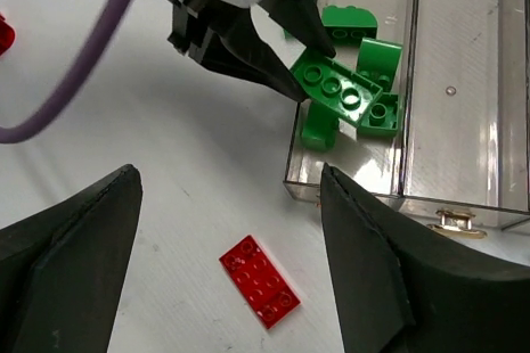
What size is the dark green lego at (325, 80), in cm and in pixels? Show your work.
Actual size ≈ 6.2 cm
Opposite edges: (295, 63), (369, 107)
Size in the image = sqrt((369 - 295)^2 + (107 - 63)^2) = 86 px
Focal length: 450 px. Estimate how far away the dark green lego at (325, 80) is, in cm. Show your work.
Distance = focal length * actual size / size in the image = 450 * 6.2 / 86 = 32.4 cm
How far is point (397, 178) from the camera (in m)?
0.355
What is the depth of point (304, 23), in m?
0.296
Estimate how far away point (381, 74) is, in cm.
35.9
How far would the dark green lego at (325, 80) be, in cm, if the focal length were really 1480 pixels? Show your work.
Distance = focal length * actual size / size in the image = 1480 * 6.2 / 86 = 106.7 cm
